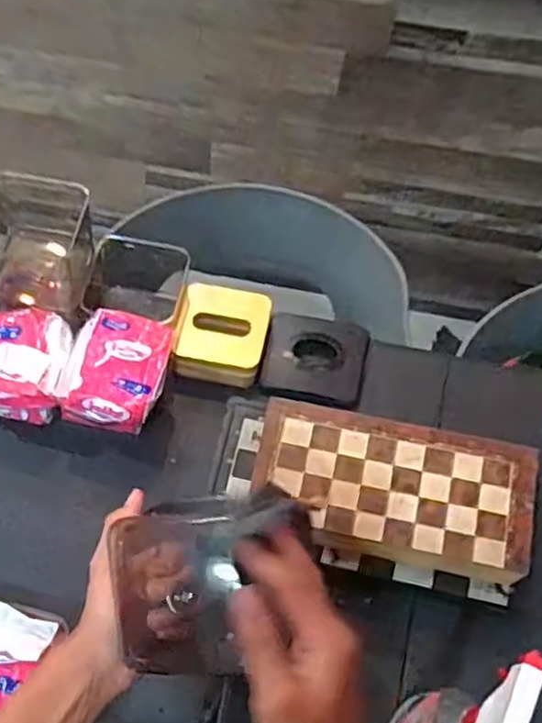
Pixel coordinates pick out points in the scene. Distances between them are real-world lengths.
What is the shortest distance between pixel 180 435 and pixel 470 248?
1.11 meters

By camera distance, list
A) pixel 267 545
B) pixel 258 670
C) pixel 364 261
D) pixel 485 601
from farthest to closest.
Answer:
pixel 364 261 → pixel 485 601 → pixel 267 545 → pixel 258 670

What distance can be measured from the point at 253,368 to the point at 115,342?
0.18m

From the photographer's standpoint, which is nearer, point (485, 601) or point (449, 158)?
point (485, 601)

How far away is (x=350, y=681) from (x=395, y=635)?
395 millimetres

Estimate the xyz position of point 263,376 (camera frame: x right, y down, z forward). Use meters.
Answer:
(-0.013, 0.030, 0.880)

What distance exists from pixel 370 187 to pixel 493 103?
0.927 feet

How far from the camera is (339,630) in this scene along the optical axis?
356 mm

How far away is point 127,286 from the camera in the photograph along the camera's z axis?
1.09m

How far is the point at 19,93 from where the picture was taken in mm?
1660

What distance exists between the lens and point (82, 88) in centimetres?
157.2

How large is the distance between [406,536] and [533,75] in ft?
3.49

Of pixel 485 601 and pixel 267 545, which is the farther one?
pixel 485 601

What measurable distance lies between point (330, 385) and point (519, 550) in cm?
29.9

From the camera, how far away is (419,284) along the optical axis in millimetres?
1850

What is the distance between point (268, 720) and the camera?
32.7 cm

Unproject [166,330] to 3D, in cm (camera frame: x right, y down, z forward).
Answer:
(-12.1, -2.5, 78.9)

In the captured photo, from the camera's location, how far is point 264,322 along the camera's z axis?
88.0cm

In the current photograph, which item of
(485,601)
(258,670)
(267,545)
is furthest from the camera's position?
(485,601)

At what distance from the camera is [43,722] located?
38.0 centimetres

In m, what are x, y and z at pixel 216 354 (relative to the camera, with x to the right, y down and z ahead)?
(-0.070, 0.002, 0.861)

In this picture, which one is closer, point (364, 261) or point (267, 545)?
point (267, 545)

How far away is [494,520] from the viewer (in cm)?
71.8
